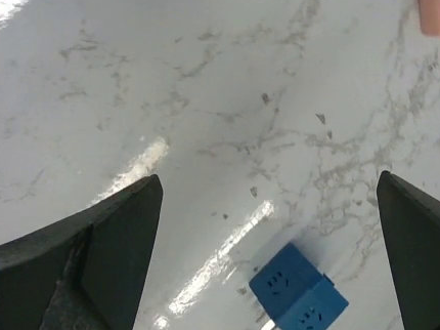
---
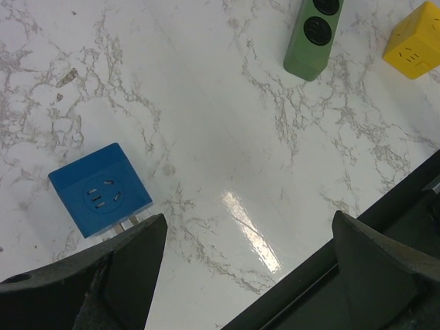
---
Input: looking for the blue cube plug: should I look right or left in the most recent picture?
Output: Left.
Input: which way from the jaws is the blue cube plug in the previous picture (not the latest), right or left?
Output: Right.
